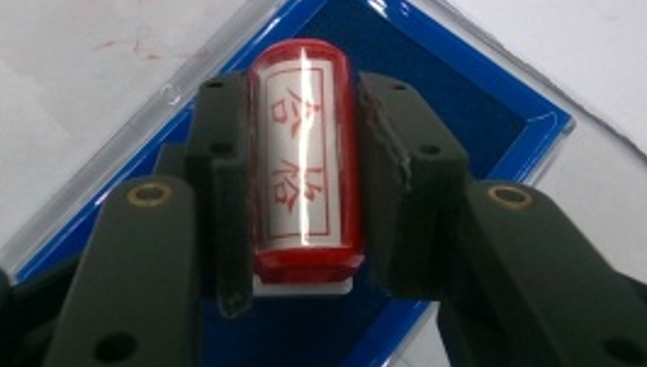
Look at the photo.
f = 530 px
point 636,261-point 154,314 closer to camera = point 154,314
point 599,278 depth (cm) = 7
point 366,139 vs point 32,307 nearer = point 32,307
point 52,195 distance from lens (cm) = 15
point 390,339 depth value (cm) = 13
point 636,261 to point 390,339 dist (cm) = 8
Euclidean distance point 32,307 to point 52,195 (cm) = 9
